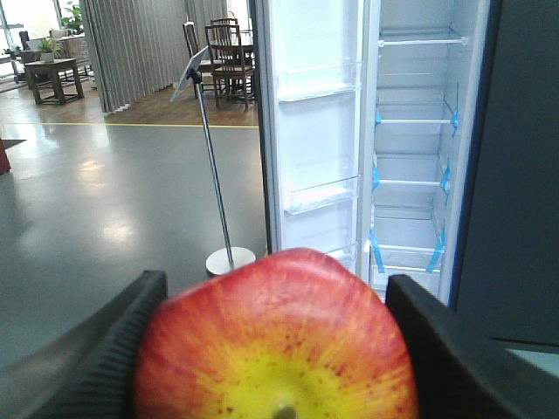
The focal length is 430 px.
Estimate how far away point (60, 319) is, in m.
2.060
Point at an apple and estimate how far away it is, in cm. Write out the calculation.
Pixel: (282, 338)
Edges: (146, 333), (400, 333)
Size in pixels = 400 − 146 = 254 px
Actual size ≈ 5.4 cm
Depth = focal length × actual size / size in pixels = 430 × 5.4 / 254 = 9.1 cm
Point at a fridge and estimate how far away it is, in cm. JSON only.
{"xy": [369, 83], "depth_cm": 144.0}
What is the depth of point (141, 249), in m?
2.602
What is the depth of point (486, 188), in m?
1.483
